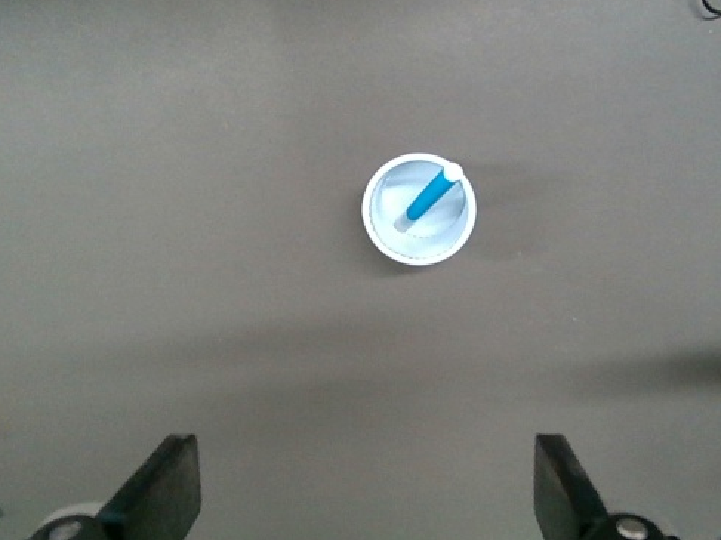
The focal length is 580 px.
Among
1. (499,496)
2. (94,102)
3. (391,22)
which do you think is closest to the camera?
(391,22)

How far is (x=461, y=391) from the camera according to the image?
1.933 feet

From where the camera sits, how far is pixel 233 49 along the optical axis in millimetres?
542

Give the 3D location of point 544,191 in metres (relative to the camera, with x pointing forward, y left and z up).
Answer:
(0.535, -0.175, 0.075)

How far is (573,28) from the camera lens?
1.639 ft

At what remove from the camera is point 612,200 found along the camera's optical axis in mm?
528

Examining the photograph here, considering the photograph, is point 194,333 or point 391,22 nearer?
point 391,22

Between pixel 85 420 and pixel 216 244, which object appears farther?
pixel 85 420

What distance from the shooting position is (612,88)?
1.661ft

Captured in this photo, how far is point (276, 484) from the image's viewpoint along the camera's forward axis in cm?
64.1

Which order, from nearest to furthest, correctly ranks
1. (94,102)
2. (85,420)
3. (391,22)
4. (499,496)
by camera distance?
(391,22) < (94,102) < (499,496) < (85,420)

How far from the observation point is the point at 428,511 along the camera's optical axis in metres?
0.62

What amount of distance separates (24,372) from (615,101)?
2.209ft

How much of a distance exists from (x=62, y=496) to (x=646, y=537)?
28.78 inches

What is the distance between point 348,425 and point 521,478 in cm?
19.2

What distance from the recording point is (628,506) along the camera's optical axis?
594 mm

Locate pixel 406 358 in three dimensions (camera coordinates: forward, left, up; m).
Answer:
(0.589, -0.048, -0.091)

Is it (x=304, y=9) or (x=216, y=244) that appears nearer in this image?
(x=304, y=9)

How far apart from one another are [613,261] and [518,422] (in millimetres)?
191

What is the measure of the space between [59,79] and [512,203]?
0.46m

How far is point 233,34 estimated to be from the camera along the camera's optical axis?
539 mm

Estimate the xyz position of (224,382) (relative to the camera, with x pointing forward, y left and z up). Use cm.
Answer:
(62.0, 14.4, -11.9)

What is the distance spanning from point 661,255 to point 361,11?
0.36m
